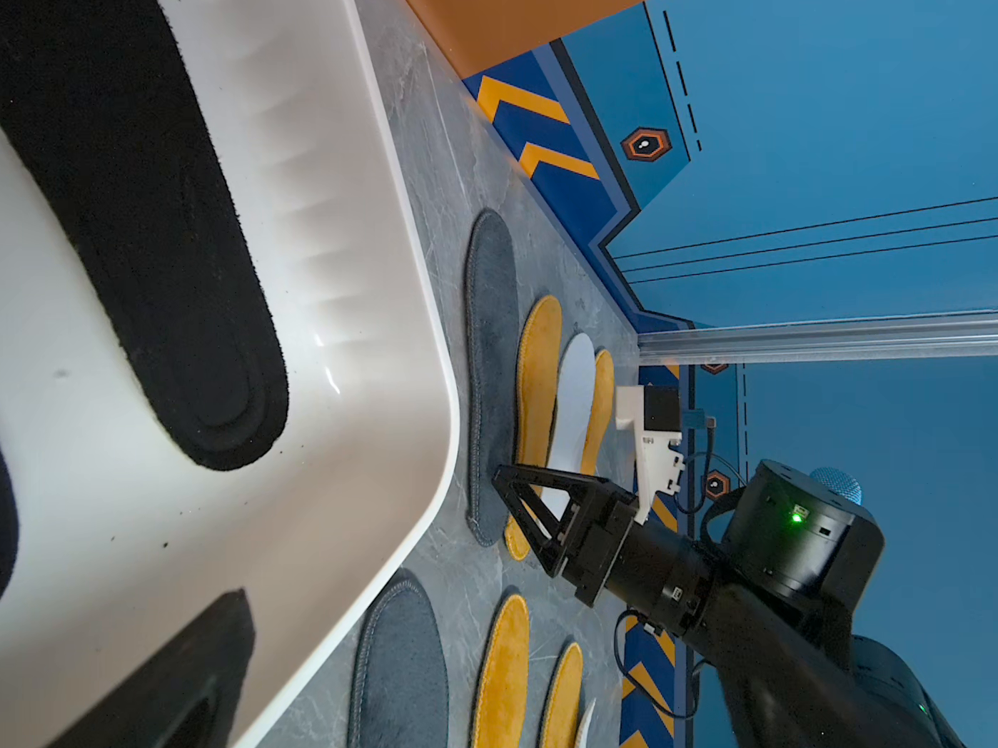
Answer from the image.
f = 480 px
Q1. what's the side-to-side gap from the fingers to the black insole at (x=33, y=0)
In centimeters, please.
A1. Something like 15.0 centimeters left.

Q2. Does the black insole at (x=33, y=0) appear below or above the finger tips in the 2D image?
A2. The black insole at (x=33, y=0) appears above the finger tips in the 2D image.

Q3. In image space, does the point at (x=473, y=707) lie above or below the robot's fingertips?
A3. The point at (x=473, y=707) appears below the robot's fingertips in the photo.

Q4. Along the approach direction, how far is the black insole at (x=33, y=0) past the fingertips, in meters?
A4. 0.127 meters along the approach axis.

